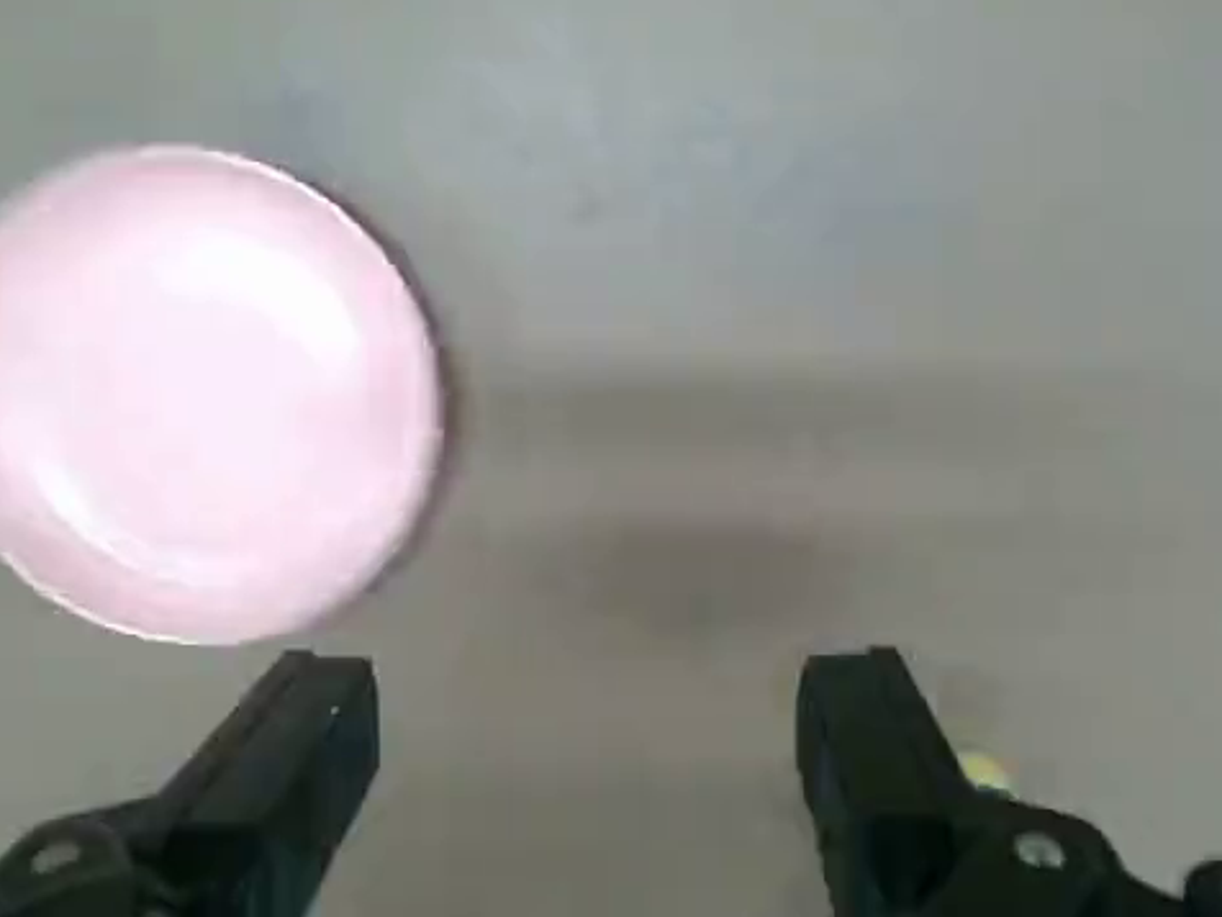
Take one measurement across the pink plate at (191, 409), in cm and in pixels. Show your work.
True size ~ 20.0 cm
Edges: (77, 612), (293, 180)
Apparent size = sqrt((293 - 77)**2 + (612 - 180)**2) = 483 px
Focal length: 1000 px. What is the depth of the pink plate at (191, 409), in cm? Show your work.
Depth = focal length * true size / apparent size = 1000 * 20.0 / 483 = 41.4 cm
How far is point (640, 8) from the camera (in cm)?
39.4
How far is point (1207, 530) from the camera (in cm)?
41.7
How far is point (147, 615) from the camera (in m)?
0.409
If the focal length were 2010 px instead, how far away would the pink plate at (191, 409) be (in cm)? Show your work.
Depth = focal length * true size / apparent size = 2010 * 20.0 / 483 = 83.2 cm
